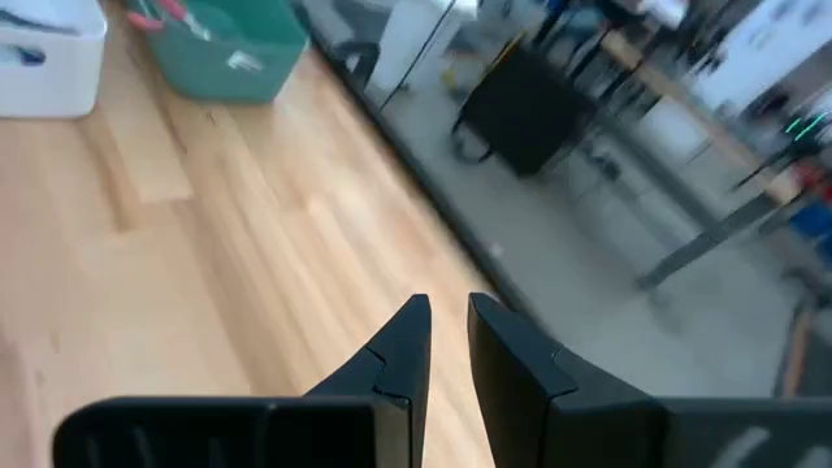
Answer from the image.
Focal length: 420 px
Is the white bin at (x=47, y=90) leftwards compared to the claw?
yes
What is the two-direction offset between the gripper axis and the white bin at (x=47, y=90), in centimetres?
left by 28.8 centimetres, up by 4.8 centimetres
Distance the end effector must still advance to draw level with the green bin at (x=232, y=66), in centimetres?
34.6 centimetres
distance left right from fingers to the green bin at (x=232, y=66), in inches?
left by 7.4 inches
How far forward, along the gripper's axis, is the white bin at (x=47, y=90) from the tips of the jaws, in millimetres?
239 millimetres
